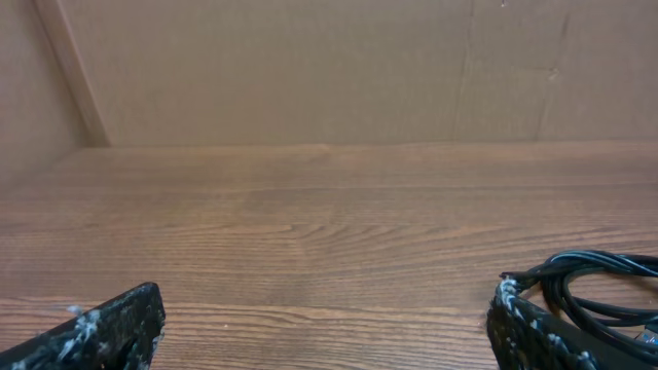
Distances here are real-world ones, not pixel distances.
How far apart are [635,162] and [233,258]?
23.56 inches

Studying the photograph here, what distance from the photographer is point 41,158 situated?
1.974ft

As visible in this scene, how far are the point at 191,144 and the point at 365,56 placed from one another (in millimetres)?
372

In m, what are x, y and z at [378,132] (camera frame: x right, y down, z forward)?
(0.089, -0.098, 0.612)

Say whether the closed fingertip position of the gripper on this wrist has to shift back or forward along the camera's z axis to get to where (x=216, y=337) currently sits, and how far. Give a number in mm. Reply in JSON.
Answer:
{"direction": "forward", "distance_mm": 185}

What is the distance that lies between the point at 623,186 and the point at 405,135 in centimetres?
32.1

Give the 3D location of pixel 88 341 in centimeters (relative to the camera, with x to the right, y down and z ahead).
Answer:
(-4.9, 3.2, 6.7)

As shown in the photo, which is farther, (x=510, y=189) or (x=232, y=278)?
(x=510, y=189)

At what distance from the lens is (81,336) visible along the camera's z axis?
0.214 ft

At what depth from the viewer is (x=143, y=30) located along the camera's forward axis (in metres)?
0.562

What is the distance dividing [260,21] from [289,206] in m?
0.313

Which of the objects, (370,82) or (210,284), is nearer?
(210,284)

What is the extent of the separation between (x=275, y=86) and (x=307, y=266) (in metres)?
0.361

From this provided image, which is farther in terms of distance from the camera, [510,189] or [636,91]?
[636,91]

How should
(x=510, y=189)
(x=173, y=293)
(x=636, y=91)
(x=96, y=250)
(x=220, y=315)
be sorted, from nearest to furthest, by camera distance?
(x=220, y=315), (x=173, y=293), (x=96, y=250), (x=510, y=189), (x=636, y=91)

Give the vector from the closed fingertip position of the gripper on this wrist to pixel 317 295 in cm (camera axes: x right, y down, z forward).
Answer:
(-1.1, 7.0, 21.8)

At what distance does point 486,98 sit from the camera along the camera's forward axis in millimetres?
568

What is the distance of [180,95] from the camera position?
2.004 feet

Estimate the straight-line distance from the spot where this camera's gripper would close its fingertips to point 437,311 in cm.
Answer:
23.0

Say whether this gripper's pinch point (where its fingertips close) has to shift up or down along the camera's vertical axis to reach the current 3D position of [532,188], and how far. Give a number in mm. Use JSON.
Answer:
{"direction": "up", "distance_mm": 29}

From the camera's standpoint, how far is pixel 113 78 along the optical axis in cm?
60.8

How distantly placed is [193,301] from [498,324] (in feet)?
0.966

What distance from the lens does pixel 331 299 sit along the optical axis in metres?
0.309

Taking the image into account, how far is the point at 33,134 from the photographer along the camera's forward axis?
0.587 meters

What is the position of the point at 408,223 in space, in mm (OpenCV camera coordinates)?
(95, 46, 403)

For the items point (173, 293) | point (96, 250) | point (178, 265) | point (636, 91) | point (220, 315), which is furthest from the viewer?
point (636, 91)

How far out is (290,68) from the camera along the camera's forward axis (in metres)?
0.571
